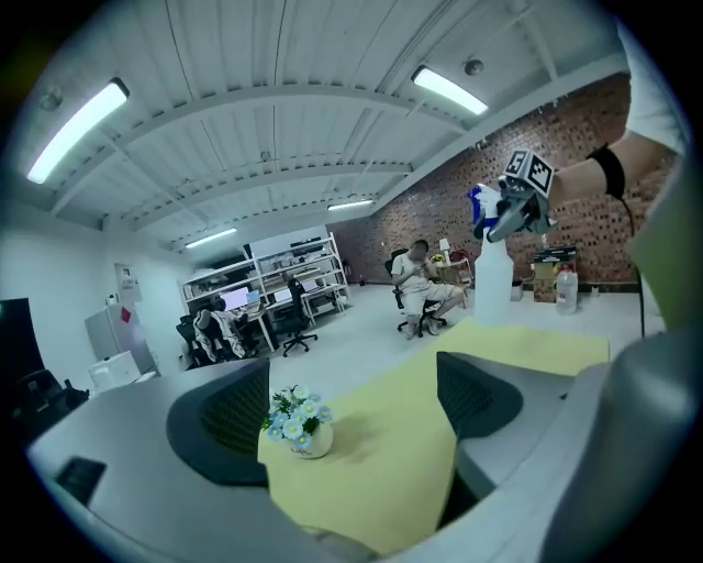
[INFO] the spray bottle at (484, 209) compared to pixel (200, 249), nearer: the spray bottle at (484, 209)
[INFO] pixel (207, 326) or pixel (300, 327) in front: pixel (207, 326)
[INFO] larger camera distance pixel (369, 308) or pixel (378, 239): pixel (378, 239)
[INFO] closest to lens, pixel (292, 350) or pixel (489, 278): pixel (489, 278)
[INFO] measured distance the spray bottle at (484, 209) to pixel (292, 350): 290 centimeters
